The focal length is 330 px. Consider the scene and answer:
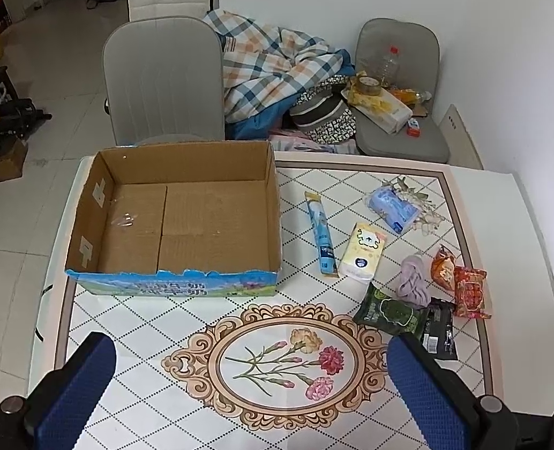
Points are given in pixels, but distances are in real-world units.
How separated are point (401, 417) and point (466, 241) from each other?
0.399 m

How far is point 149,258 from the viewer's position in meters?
0.550

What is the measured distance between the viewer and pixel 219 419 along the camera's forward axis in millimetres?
437

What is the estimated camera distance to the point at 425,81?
1.223m

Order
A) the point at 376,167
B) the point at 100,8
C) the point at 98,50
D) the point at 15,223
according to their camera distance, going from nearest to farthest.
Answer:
the point at 376,167 < the point at 15,223 < the point at 98,50 < the point at 100,8

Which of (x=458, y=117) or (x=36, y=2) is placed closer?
(x=458, y=117)

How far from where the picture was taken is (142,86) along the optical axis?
903 millimetres

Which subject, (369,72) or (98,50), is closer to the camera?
(369,72)

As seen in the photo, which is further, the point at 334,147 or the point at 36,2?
the point at 36,2

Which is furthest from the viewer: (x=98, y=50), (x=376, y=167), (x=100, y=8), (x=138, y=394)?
(x=100, y=8)

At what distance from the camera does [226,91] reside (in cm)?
103.6

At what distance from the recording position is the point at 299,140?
1.234 metres

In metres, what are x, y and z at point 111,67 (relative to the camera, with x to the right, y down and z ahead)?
(-0.496, -0.493, 0.835)

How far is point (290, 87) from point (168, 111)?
16.43 inches

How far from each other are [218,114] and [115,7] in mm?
2940

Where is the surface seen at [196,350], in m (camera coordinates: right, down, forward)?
(-0.126, 0.200, 0.488)

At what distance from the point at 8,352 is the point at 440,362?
5.189ft

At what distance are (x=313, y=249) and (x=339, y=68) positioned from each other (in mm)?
851

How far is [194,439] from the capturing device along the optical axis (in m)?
0.416

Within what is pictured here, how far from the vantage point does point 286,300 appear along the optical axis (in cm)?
54.5

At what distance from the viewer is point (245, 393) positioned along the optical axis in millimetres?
462

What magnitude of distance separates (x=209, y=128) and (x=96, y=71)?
1663mm

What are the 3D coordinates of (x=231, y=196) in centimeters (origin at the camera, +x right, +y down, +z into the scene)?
(-8.7, -5.5, 62.9)
